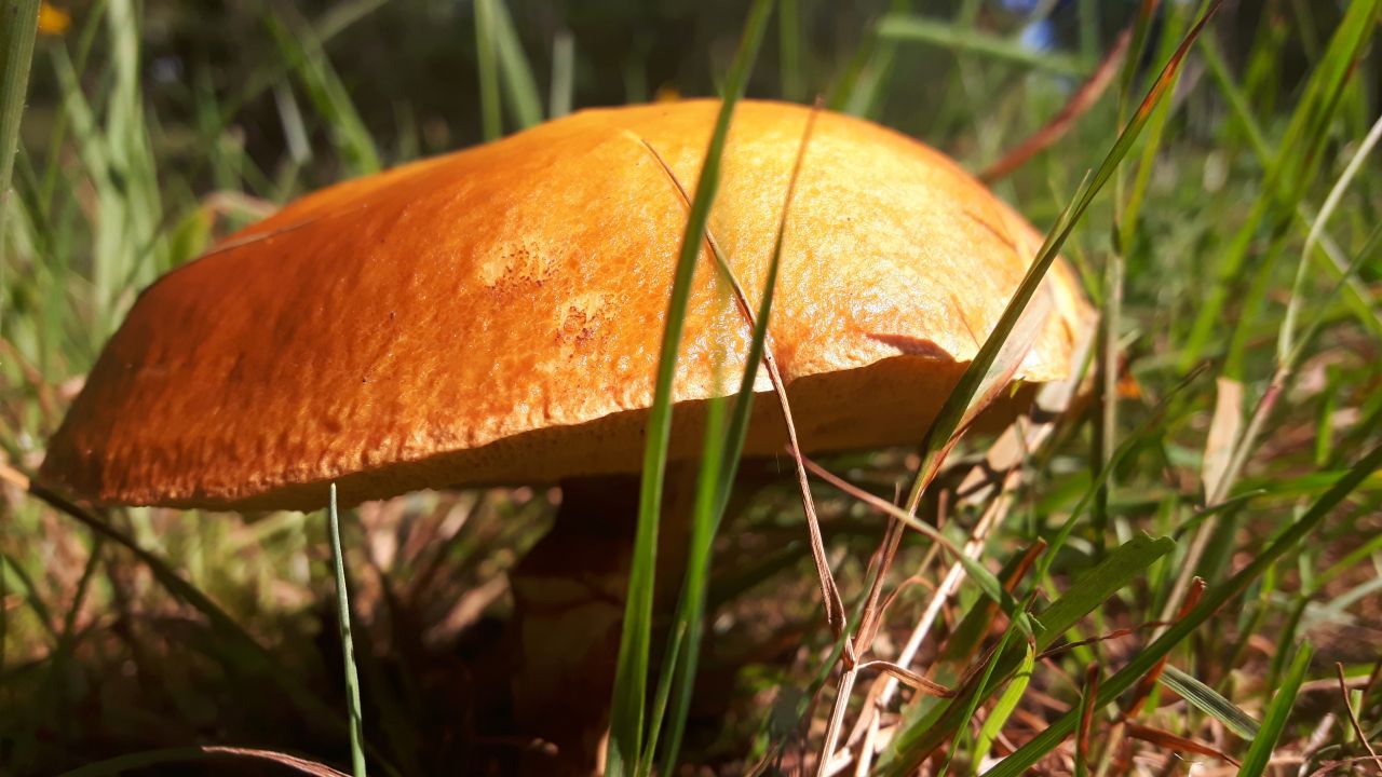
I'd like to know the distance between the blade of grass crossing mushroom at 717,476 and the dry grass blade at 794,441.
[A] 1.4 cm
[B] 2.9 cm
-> [A]
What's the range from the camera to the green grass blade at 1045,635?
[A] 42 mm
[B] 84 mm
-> [B]
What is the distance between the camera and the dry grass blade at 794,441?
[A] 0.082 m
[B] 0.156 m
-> [A]
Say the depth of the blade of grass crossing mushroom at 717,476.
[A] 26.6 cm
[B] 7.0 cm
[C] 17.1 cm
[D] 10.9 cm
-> [B]
